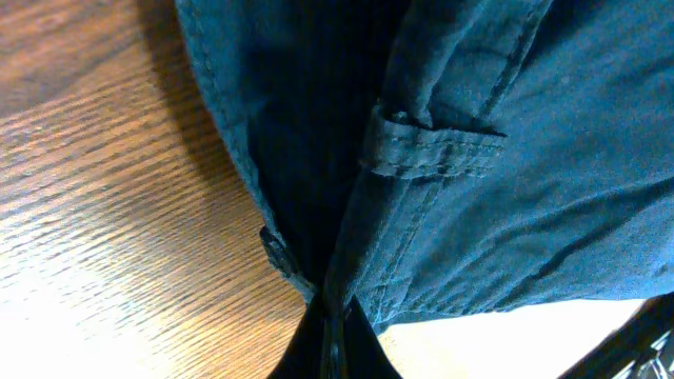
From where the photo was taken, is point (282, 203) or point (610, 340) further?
point (610, 340)

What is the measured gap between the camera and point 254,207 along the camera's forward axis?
0.088m

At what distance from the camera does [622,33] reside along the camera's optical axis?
11.2 cm

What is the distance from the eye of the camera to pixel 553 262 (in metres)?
0.158

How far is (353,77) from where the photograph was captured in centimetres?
8.3

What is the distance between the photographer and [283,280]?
0.102 m

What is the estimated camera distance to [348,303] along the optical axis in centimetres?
8.4

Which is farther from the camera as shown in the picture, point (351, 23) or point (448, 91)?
point (448, 91)

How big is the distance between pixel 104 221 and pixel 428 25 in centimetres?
8.6

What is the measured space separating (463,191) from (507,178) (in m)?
0.020

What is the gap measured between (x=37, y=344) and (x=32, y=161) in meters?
0.045

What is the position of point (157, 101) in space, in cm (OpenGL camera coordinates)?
(-3.7, 1.8, -6.9)

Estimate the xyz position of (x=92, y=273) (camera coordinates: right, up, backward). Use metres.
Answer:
(-0.056, -0.019, -0.077)

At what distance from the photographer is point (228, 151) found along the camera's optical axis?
0.078 m

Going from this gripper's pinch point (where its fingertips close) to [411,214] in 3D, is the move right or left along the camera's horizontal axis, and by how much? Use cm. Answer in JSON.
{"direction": "right", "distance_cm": 2.4}

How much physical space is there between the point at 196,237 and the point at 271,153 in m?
0.028

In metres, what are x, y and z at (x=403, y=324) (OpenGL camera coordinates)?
(0.027, -0.055, -0.140)

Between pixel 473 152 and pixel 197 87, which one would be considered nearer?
pixel 197 87

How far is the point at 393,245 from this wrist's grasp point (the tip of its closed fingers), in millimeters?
29

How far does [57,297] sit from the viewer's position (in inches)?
2.99

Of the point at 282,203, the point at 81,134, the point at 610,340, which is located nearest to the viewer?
the point at 81,134

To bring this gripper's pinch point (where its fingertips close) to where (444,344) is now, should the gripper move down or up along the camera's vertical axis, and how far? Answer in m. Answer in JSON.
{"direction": "down", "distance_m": 0.040}

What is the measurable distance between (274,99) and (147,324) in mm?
67

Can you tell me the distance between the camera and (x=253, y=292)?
0.099 m

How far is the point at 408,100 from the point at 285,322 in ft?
0.255

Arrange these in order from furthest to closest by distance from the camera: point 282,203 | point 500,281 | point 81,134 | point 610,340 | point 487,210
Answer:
point 610,340 > point 500,281 > point 487,210 > point 282,203 > point 81,134

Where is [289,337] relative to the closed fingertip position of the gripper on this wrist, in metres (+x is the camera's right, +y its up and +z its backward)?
(-0.015, -0.015, -0.019)
